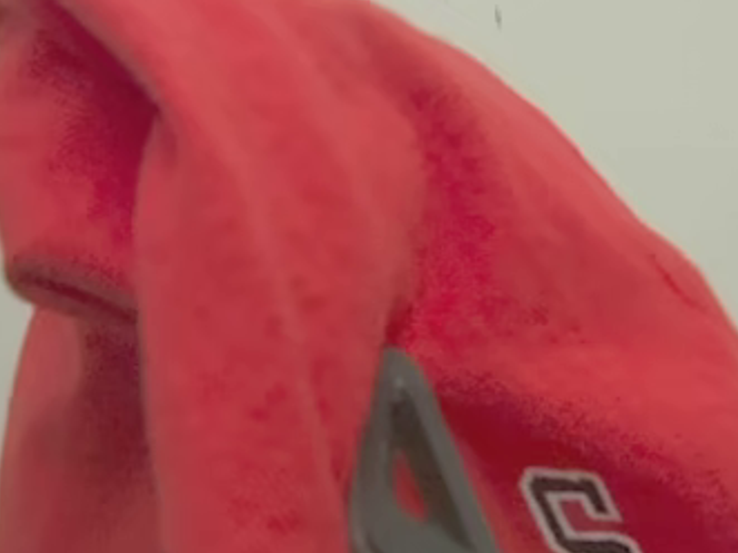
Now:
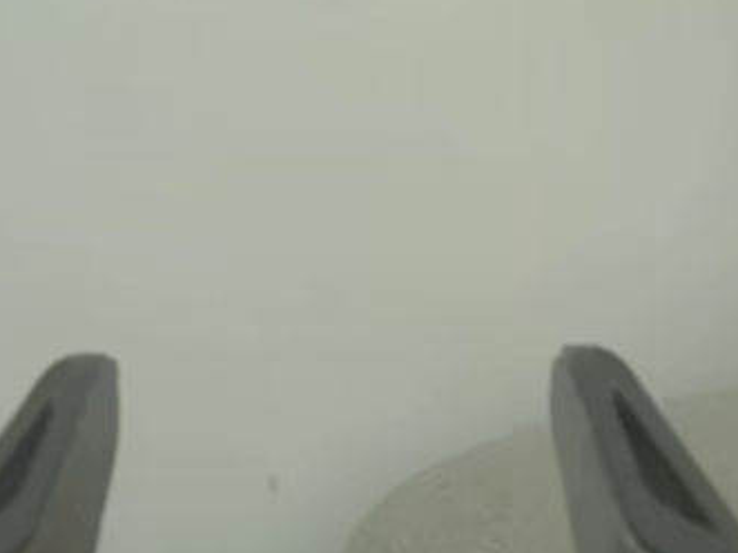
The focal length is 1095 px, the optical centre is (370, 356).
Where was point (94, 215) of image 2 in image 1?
hidden
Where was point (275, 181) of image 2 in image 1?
out of view
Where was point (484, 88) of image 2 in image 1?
out of view
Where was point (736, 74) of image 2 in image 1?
out of view
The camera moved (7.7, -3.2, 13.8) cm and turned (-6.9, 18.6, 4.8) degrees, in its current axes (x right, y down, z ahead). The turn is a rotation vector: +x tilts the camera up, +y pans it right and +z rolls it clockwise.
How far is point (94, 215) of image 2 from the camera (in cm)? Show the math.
Match in image 1: hidden, so can't triangulate
Estimated depth ≈ 47.0 cm
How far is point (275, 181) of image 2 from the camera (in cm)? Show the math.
Match in image 1: out of view, so can't triangulate
Estimated depth ≈ 48.2 cm
